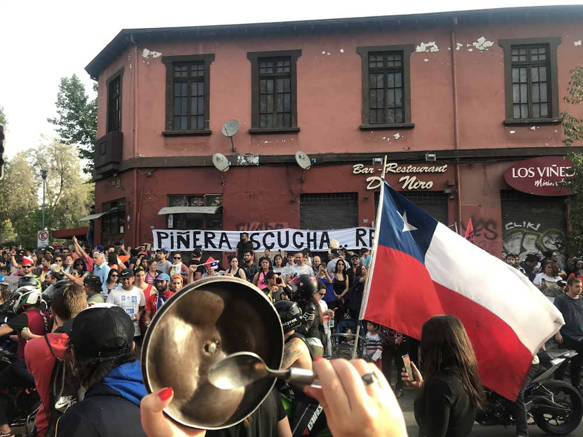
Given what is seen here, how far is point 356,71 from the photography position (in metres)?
16.8

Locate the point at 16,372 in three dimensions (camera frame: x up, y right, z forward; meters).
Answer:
(-1.58, -2.84, 5.34)

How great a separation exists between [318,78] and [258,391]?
53.9 feet

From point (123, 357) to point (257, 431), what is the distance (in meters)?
0.75

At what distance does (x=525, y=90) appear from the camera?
16.3 meters

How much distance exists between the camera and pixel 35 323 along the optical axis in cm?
527

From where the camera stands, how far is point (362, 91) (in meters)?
16.7

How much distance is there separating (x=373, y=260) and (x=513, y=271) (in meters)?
1.14

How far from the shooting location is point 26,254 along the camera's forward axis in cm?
1611

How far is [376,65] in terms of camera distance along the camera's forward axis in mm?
16859

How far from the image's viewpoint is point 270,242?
581 inches

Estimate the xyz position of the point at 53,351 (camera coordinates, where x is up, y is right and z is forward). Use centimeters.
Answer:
(-85, -151, 329)

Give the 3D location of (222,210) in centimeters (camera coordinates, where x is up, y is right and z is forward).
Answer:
(25, -222, 1664)

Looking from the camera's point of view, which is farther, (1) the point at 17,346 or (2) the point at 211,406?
(1) the point at 17,346

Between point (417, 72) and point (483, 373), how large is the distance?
46.9 ft

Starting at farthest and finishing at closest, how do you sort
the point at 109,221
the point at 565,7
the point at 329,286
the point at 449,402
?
the point at 109,221 > the point at 565,7 > the point at 329,286 > the point at 449,402

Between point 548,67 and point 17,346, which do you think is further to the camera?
point 548,67

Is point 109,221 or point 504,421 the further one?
point 109,221

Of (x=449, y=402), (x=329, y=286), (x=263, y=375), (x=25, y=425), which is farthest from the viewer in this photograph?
(x=329, y=286)

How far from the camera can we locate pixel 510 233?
15.9m

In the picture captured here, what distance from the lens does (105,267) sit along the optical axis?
33.6ft

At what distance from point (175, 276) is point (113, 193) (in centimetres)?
1096

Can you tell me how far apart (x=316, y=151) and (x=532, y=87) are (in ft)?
23.1
